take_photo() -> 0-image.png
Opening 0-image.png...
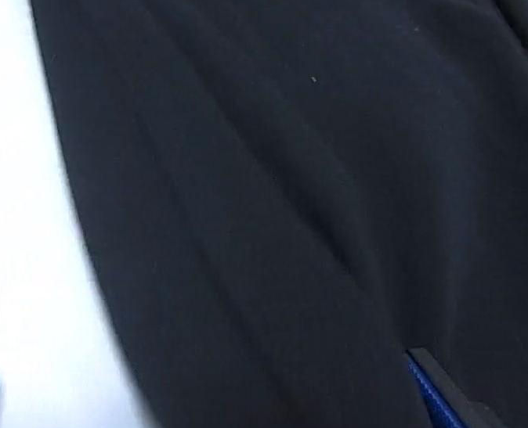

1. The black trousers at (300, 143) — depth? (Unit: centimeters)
17.1 cm
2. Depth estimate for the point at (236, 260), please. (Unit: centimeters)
13.7 cm
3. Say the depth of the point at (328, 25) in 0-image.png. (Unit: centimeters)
22.4 cm
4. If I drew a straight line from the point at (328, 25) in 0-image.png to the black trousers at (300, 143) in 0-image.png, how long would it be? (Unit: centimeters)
8.8 cm
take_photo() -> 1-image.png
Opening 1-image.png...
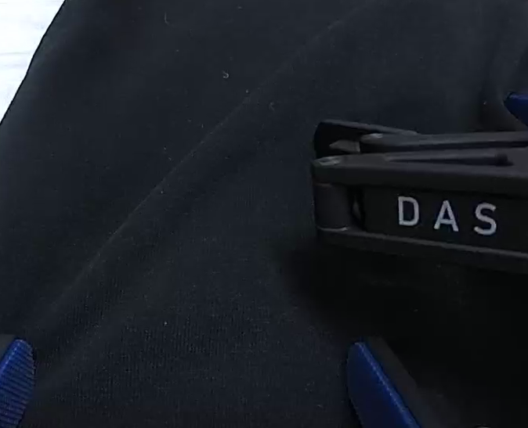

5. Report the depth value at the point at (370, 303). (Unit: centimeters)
13.2 cm
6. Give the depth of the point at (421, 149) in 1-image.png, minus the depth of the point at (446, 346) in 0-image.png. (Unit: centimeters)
-3.1 cm
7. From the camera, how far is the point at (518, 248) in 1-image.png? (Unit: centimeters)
8.5 cm
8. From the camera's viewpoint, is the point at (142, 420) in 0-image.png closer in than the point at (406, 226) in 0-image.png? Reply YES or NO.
YES
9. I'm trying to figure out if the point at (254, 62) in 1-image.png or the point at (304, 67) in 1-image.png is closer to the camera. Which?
the point at (304, 67) in 1-image.png
